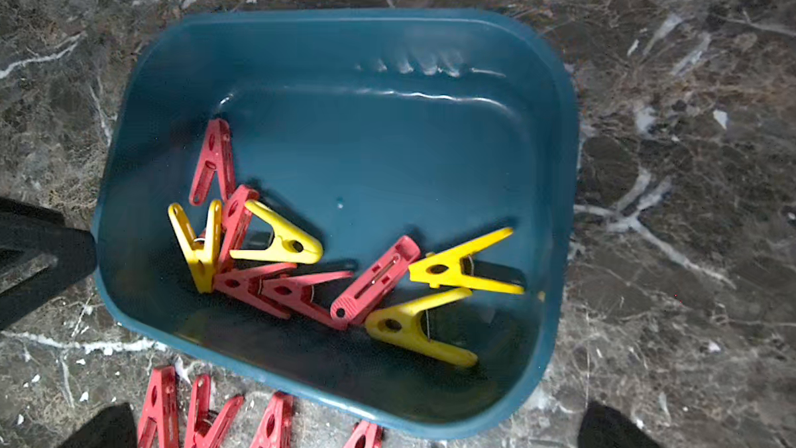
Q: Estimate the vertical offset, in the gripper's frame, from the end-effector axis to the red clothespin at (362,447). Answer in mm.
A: 142 millimetres down.
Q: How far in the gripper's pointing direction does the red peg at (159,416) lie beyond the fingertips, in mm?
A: Roughly 124 millimetres.
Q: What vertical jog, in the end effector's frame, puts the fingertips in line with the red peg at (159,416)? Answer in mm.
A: 169 millimetres down.
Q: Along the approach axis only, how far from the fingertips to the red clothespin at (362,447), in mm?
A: Roughly 89 millimetres.
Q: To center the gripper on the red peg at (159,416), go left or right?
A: Left.
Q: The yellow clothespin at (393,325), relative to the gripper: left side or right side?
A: Right.
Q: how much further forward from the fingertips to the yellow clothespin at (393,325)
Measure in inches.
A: Roughly 4.6 inches.
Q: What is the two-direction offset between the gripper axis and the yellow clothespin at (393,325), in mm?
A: 20 millimetres right, 89 millimetres down.
